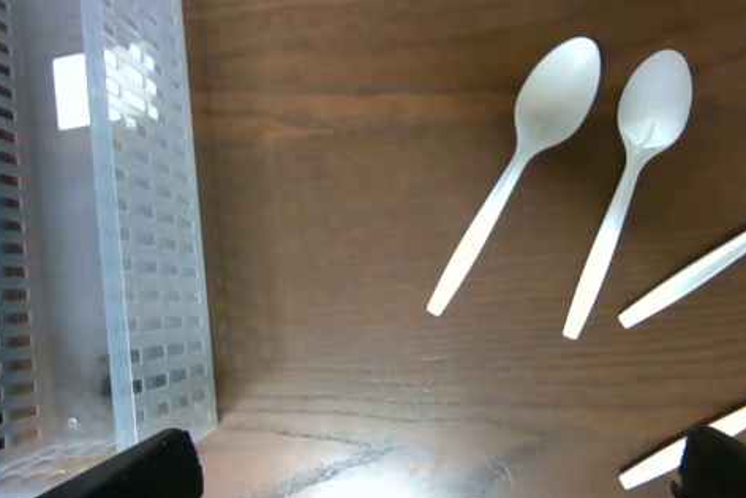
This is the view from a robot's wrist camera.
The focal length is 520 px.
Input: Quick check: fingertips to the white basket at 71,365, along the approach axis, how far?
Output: 0.178 m from the fingertips.
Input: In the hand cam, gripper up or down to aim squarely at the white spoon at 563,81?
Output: Up.
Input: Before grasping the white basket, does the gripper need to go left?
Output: Yes.
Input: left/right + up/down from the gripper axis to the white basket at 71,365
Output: Move 0.211 m to the left and 0.097 m down.
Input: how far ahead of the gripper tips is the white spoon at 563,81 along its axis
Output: 0.222 m forward.
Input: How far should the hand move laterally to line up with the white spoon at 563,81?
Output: Probably 0.070 m to the right.
